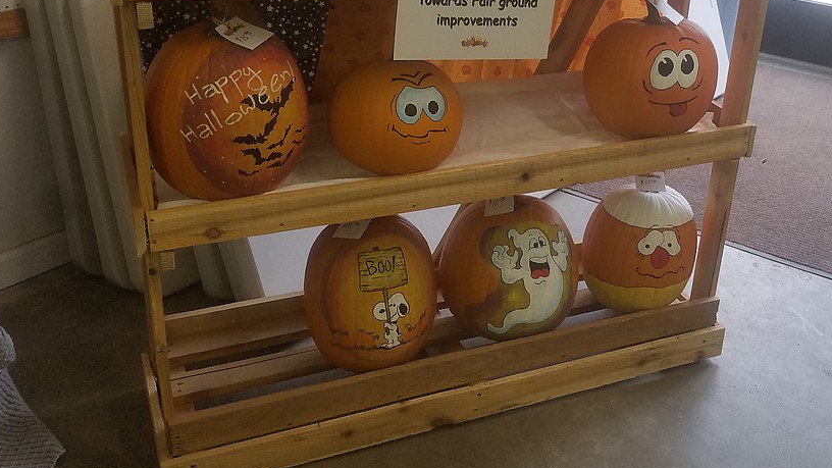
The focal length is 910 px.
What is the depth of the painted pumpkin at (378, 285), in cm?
163.5
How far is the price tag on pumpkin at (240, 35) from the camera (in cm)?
140.0
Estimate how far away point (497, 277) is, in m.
1.74
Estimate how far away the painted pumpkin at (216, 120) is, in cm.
137.3
